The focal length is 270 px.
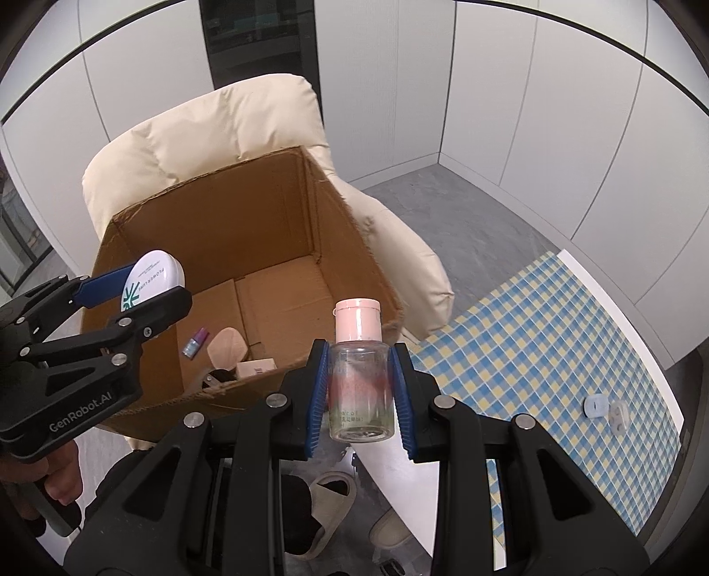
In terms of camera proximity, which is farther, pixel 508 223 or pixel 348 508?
pixel 508 223

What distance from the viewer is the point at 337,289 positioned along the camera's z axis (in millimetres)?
398

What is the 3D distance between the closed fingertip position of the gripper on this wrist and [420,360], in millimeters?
241

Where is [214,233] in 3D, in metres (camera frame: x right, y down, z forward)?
(-0.217, -0.078, 0.375)

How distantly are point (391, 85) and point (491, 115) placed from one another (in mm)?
532

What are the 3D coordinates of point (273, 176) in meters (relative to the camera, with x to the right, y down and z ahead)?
(-0.115, -0.153, 0.352)

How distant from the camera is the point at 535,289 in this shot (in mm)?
410

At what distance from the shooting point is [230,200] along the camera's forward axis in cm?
34.6

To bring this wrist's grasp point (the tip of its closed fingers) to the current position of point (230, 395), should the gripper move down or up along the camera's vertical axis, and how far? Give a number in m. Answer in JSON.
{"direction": "down", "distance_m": 0.038}

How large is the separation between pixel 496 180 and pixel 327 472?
60.70 inches

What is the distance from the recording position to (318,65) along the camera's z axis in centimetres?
79.6

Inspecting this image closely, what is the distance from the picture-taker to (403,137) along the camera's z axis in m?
1.303

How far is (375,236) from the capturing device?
0.411 metres

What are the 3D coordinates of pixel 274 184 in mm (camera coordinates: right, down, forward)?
(-116, -144, 365)

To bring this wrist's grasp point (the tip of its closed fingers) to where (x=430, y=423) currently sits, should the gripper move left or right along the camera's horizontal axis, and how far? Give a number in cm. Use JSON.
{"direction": "right", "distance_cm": 2.1}

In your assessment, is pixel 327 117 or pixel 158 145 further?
pixel 327 117

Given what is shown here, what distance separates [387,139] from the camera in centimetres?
126.4

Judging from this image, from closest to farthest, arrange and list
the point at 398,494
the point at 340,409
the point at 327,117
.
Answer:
the point at 340,409 → the point at 398,494 → the point at 327,117

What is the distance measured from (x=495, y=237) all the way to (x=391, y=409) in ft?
4.251

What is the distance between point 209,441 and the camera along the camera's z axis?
61 millimetres

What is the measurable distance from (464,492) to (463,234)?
1282 millimetres

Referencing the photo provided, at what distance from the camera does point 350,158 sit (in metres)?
1.248

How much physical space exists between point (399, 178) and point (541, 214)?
32.58 inches

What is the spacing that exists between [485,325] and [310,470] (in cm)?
65.5

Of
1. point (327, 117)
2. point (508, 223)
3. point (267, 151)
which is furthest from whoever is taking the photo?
point (508, 223)

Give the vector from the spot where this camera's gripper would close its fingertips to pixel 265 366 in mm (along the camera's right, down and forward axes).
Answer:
(-120, 72, 209)

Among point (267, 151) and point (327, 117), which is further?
point (327, 117)
